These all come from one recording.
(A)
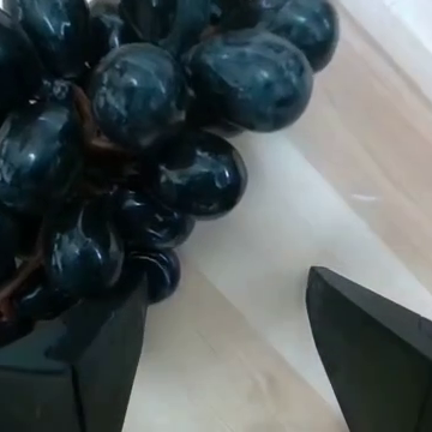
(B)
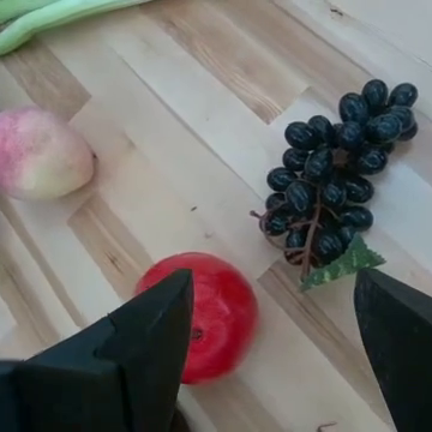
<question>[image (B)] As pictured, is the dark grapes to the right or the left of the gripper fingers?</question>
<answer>right</answer>
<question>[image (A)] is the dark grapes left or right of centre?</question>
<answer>left</answer>
